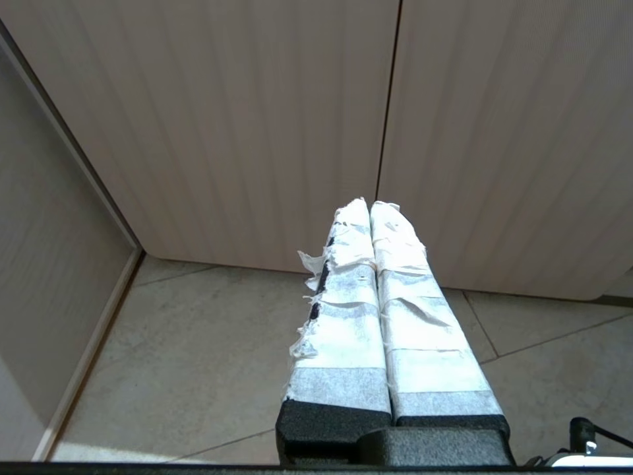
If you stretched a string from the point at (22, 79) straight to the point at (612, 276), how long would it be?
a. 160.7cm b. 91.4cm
b.
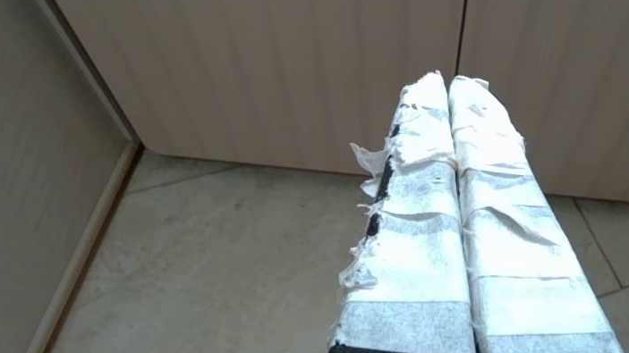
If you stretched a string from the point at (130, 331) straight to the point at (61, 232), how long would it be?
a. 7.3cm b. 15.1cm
b.
